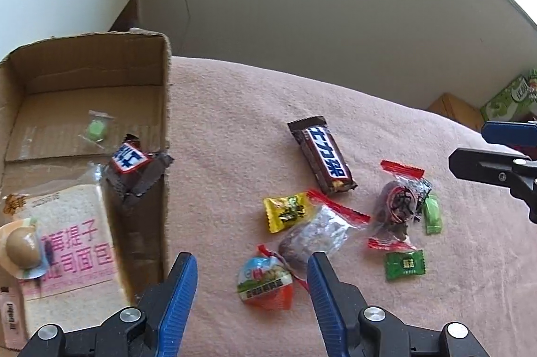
Suppose the photo fades out column by column, beginning on the right. Is the box at (x=26, y=122) gone before the middle of the picture?
no
After mirroring the image left-to-right, is the box at (x=26, y=122) on the left or right side?
right
